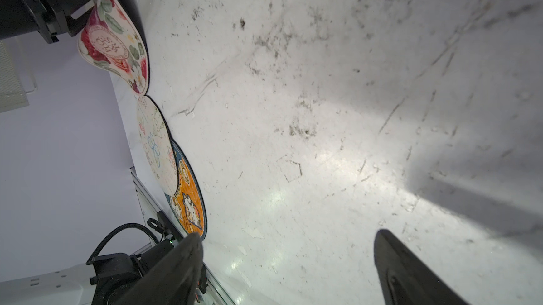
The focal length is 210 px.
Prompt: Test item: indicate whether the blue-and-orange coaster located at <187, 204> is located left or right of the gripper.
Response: From what I can see, left.

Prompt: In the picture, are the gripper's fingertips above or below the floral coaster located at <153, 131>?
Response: In the picture, the gripper's fingertips are below the floral coaster located at <153, 131>.

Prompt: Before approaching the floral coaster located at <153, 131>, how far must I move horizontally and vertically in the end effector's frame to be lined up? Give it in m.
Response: It's 0.229 m left and 0.083 m down.

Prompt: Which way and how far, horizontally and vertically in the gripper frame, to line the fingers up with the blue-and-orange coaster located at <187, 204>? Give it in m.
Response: It's 0.164 m left and 0.175 m down.

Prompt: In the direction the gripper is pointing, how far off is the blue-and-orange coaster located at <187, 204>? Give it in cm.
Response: It's 18.8 cm.

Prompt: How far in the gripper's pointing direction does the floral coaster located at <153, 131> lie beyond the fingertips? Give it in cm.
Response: Looks like 25.0 cm.

